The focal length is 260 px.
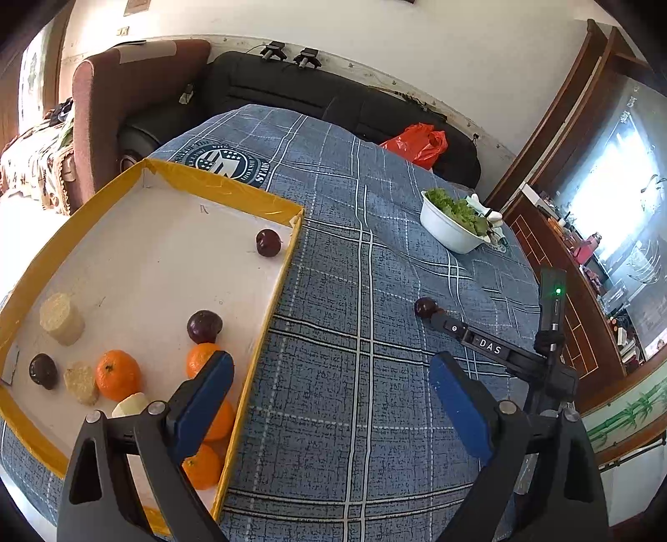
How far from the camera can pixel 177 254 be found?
0.225 meters

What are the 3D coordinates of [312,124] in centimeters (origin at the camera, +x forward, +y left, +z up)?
(57.8, 5.2, 40.5)

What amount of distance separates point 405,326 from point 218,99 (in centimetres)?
157.4

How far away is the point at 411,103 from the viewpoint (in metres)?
1.300

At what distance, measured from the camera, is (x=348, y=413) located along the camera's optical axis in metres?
0.198

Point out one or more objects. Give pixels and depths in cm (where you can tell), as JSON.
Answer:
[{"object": "dark fruit", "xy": [43, 370]}, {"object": "red plastic bag", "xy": [417, 144], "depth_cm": 98.8}]

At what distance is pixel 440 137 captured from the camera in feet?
2.999

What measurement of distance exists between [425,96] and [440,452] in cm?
183.9

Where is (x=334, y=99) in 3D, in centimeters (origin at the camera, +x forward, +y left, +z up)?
(118.6, -1.2, 102.2)

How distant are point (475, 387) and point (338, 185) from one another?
39.8cm

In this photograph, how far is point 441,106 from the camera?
1.315 metres

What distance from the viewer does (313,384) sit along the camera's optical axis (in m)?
0.204

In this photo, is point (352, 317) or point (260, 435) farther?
point (352, 317)

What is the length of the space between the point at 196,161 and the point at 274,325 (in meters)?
0.296

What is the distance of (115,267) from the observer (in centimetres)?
18.3

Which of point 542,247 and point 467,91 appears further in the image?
point 467,91

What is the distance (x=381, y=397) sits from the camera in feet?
0.710

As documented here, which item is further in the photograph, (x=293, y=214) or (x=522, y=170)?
(x=522, y=170)
